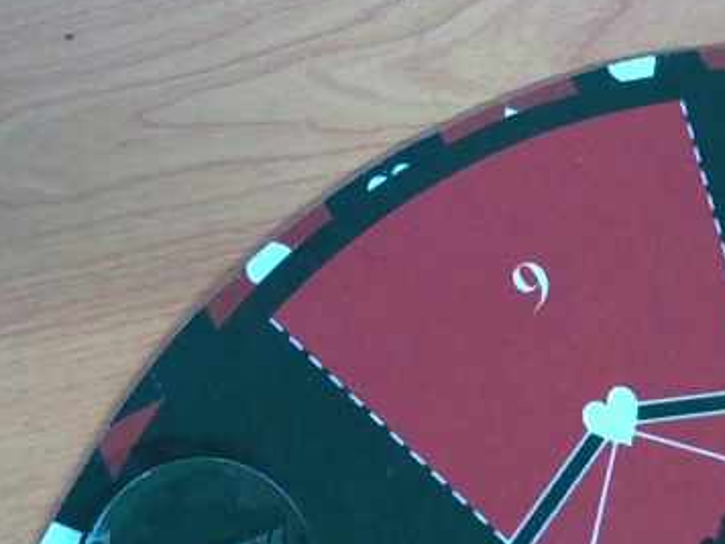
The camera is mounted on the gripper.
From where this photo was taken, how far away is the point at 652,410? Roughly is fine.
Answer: about 23 centimeters
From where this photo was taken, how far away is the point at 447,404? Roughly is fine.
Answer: about 22 centimeters
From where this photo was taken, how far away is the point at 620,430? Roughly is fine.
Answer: about 23 centimeters
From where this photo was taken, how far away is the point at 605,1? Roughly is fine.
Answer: about 26 centimeters
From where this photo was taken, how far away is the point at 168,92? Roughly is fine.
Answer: about 24 centimeters
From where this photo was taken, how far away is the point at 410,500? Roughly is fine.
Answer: about 22 centimeters
